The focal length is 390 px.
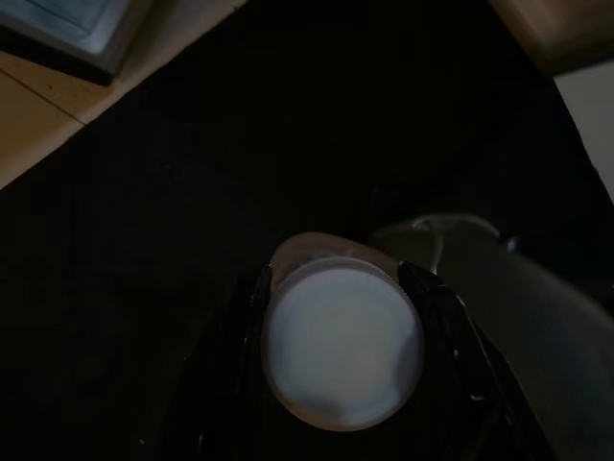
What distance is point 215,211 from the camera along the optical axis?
0.542 meters

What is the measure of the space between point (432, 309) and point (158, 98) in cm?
53.7

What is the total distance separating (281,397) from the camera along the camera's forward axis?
0.083 metres

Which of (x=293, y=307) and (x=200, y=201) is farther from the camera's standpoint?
(x=200, y=201)

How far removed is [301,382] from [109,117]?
555mm

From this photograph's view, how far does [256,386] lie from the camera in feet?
0.253

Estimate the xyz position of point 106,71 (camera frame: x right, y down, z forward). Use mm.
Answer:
(-261, -207, 491)

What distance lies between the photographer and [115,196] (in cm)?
53.9

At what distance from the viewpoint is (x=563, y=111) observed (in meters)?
0.555

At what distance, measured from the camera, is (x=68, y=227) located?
54.4 cm

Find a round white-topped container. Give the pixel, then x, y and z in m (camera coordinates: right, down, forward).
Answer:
(342, 352), at (0.007, 0.027, 0.085)

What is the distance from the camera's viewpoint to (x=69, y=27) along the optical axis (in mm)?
404

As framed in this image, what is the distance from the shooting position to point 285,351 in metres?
0.085

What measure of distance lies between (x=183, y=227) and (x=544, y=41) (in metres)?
0.565

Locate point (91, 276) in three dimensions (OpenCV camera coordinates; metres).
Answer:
(-0.317, 0.065, 0.555)

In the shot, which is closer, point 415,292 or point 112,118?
point 415,292

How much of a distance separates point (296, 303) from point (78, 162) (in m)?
0.563
